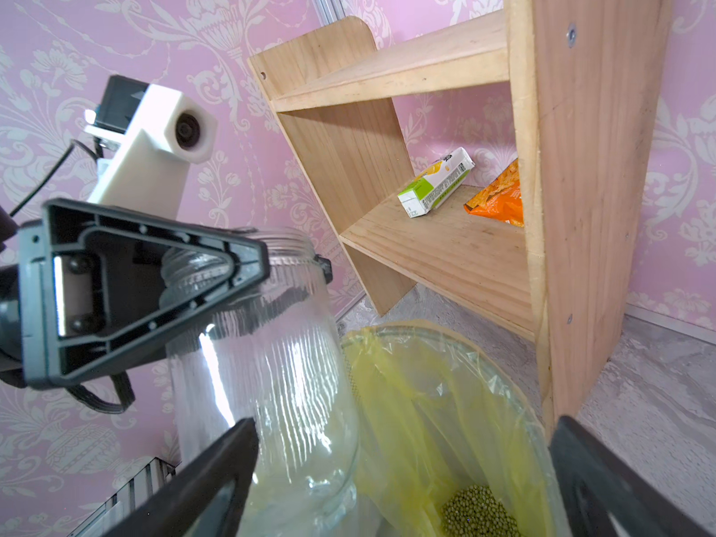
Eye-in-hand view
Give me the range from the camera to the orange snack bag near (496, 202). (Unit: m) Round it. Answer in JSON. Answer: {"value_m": 0.38}
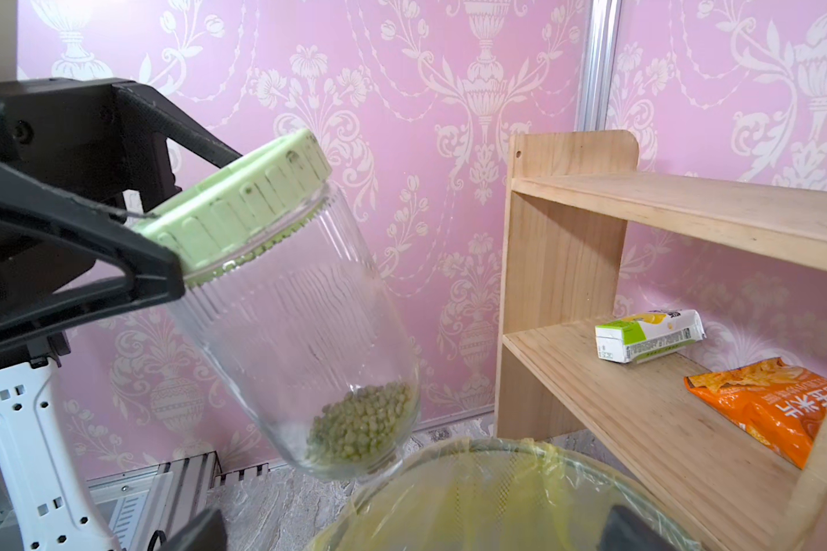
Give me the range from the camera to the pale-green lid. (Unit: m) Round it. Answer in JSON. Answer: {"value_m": 0.12}
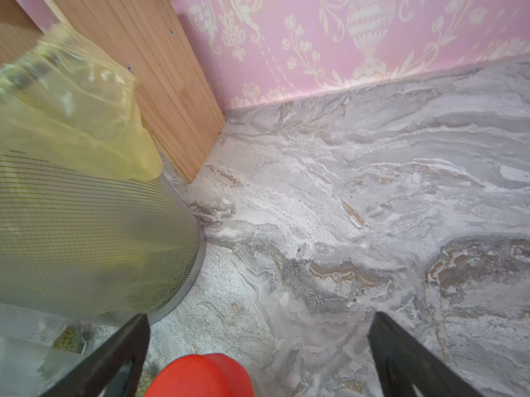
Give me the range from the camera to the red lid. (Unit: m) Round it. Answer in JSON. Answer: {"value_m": 0.12}
